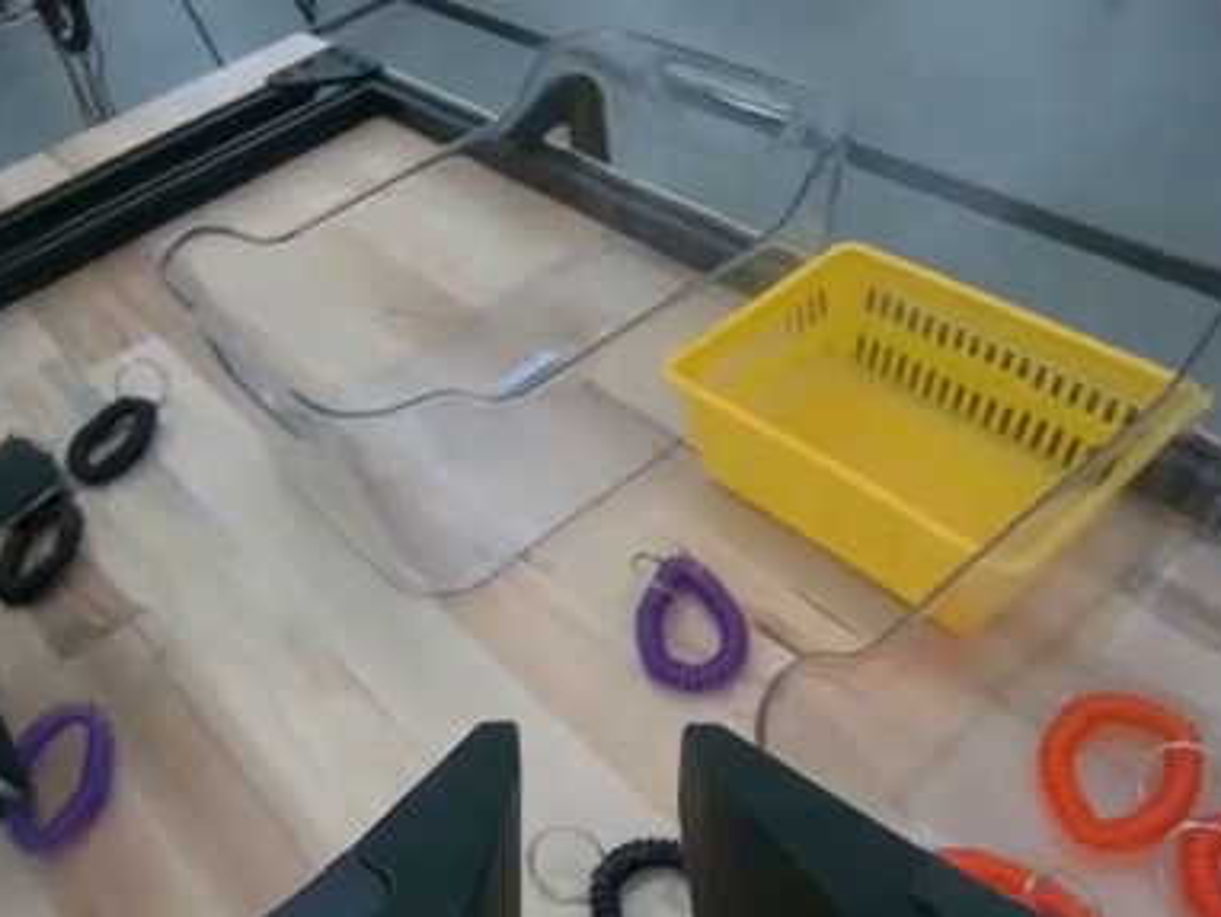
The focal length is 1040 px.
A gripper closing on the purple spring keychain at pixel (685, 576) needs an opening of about 39 millimetres.
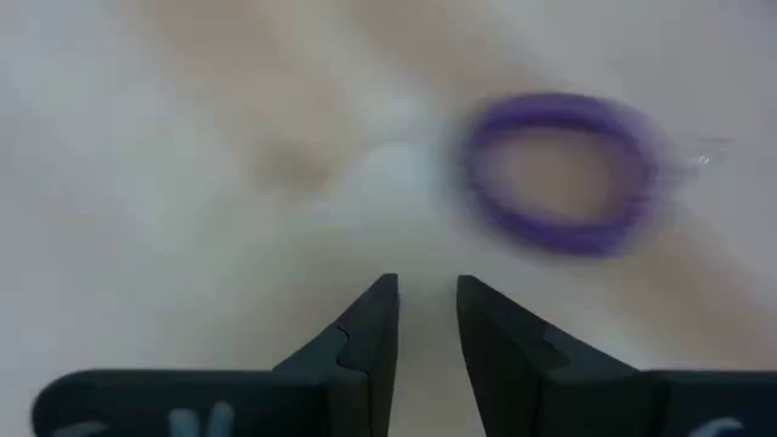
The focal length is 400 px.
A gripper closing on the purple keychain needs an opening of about 57 millimetres.
